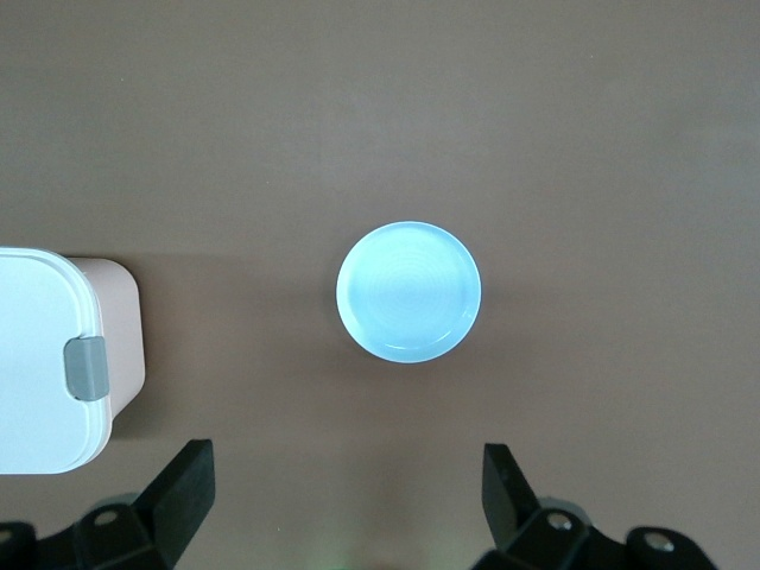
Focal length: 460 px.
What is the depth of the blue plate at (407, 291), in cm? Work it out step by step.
Real size ≈ 18.4 cm
Edge pixels: (358, 242), (459, 343)
Size in the image = sqrt((459 - 358)^2 + (343 - 242)^2) = 143 px
Depth = focal length * real size / size in the image = 460 * 18.4 / 143 = 59.2 cm
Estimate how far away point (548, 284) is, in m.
0.601
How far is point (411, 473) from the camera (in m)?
0.647
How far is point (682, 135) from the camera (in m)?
0.568
